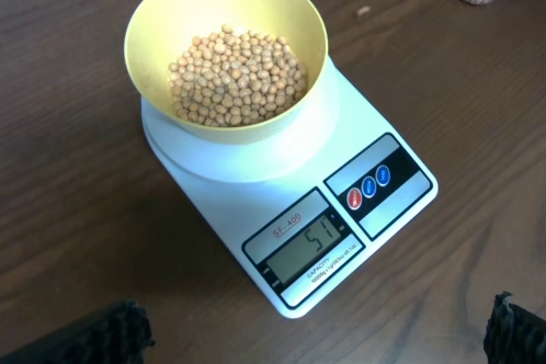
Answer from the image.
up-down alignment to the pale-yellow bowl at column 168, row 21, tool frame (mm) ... up: 74
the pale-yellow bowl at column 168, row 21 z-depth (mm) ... 231
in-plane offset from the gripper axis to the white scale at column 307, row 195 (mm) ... left: 9 and down: 37
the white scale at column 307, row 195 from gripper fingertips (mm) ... 161
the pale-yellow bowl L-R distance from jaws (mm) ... left: 100
